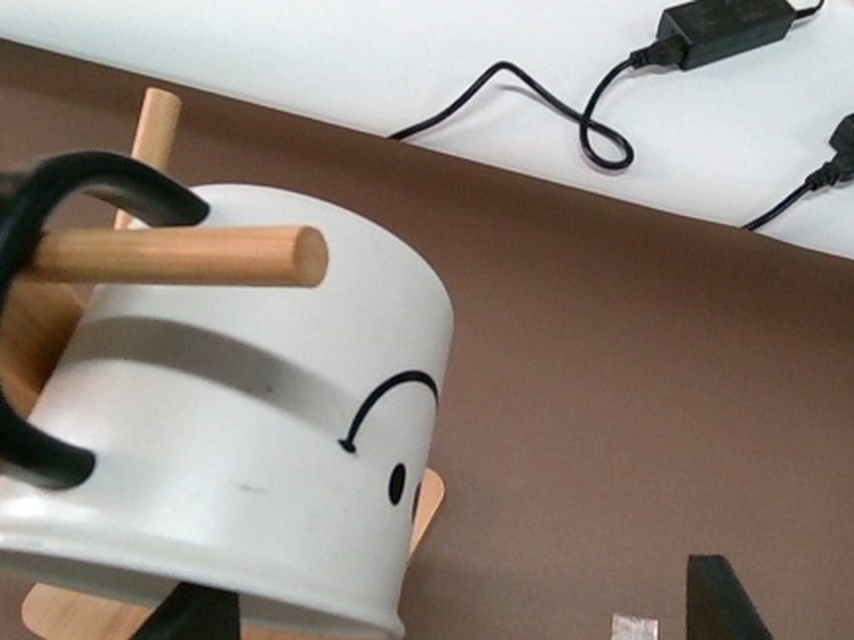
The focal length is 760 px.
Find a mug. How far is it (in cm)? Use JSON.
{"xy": [248, 423], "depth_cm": 14.2}
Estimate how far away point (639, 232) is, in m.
0.533
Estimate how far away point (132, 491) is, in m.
0.132
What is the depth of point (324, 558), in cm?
14.2
